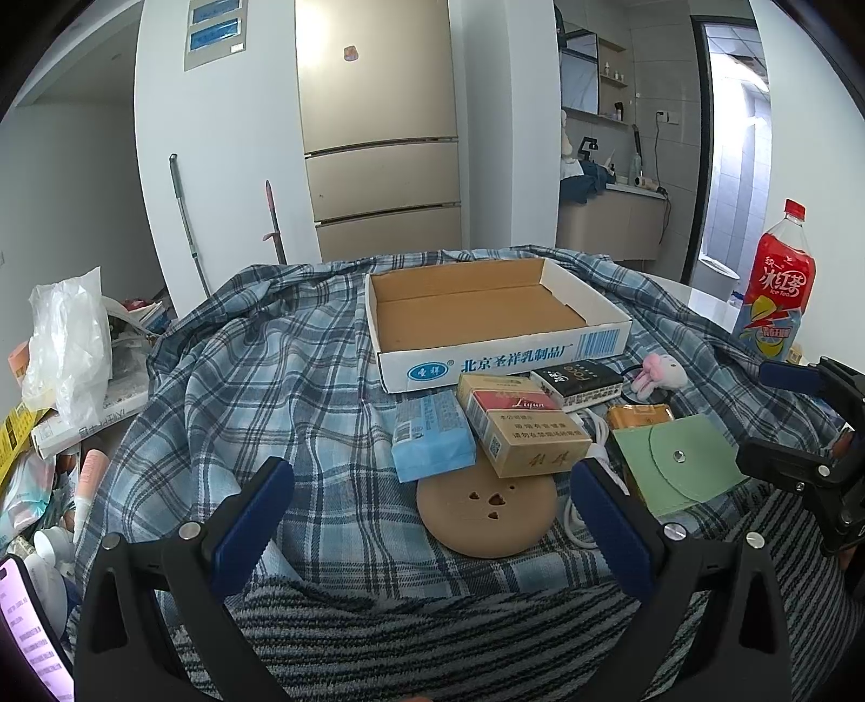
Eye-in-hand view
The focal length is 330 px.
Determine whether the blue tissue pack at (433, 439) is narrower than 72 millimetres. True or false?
True
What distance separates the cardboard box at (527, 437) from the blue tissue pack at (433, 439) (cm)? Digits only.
4.9
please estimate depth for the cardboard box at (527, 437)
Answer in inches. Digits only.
6.5
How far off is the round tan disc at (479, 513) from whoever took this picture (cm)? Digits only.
16.3
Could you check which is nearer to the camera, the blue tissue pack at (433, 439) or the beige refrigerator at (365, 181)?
blue tissue pack
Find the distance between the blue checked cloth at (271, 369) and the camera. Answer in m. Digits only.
0.305
